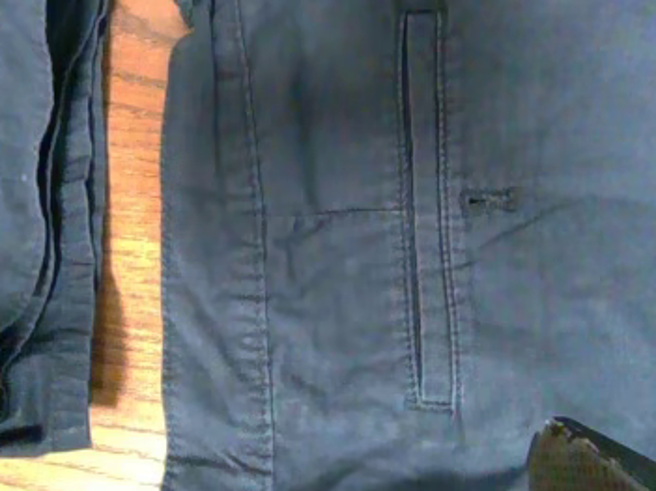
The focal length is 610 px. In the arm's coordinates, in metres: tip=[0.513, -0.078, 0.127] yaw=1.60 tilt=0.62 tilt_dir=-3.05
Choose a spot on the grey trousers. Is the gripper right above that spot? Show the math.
Grey trousers: at (499, 137)
Spot straight below the gripper: (259, 386)
Offset right in the image ~ 0.092 m
Offset up in the image ~ 0.094 m
Image right, in the arm's axes = (cos(yaw), sin(yaw)) = (cos(1.60), sin(1.60)) = (-0.029, 1.000)
Image up, in the arm's axes = (-sin(yaw), cos(yaw)) = (-1.000, -0.029)
Move = offset right * image right + offset up * image up = 0.092 * (-0.029, 1.000) + 0.094 * (-1.000, -0.029) = (-0.097, 0.089) m
New position = tip + move = (0.513, -0.078) + (-0.097, 0.089) = (0.416, 0.011) m
Distance to move = sqrt((-0.097)**2 + 0.089**2) = 0.132 m
Lined up (within 0.02 m)? 0.132 >= 0.02, so no
